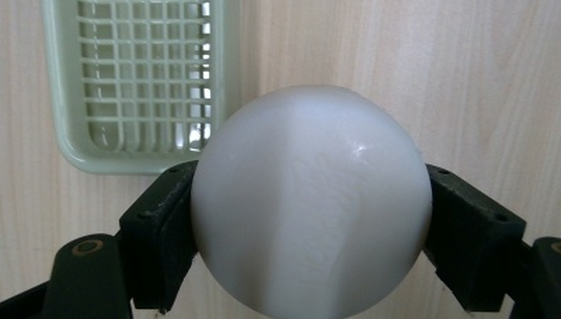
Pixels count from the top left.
From the camera's point of view, which is nearer: pixel 442,222 or the basket at 66,141?
Pixel 442,222
Say whether pixel 63,208 sits closer to the lens than pixel 96,152 does. Reply YES or NO.
NO
the depth at pixel 204,62?
Roughly 153 millimetres
Where along the depth axis is the white ball at 313,204, counting from the camera?
Roughly 73 millimetres
